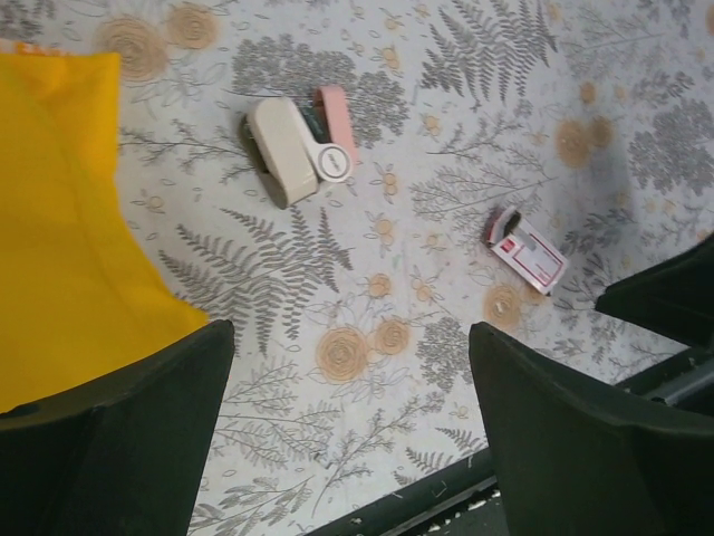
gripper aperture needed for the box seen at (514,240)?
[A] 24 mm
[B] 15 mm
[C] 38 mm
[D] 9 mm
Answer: [C] 38 mm
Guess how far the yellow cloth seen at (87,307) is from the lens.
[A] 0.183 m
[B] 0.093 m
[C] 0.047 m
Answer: [A] 0.183 m
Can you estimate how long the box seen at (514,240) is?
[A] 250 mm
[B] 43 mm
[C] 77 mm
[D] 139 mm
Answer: [C] 77 mm
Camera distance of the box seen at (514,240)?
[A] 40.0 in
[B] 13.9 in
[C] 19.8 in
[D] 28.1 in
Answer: [B] 13.9 in
